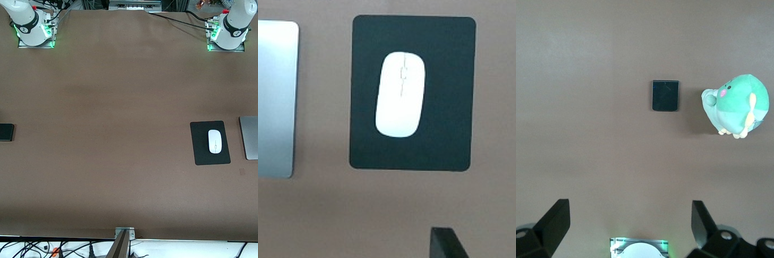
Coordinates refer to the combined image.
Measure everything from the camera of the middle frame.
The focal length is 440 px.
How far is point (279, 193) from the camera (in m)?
0.603
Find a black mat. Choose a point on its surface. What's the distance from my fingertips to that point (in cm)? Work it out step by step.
Where the fingertips would meet: at (301, 237), depth ≈ 16.4 cm
Black mat: at (456, 145), depth ≈ 59.0 cm
Ahead = object depth - fingertip depth = 59.0 - 16.4 = 42.6 cm
Right of the fingertips ≈ 18.1 cm
Down from the fingertips ≈ 3.7 cm
Total distance = sqrt(ahead^2 + right^2 + down^2) = sqrt(42.6^2 + 18.1^2 + 3.7^2) = 46.4 cm
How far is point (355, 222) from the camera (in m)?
0.602
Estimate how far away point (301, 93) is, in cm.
59.3
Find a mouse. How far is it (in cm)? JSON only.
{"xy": [402, 95], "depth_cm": 58.8}
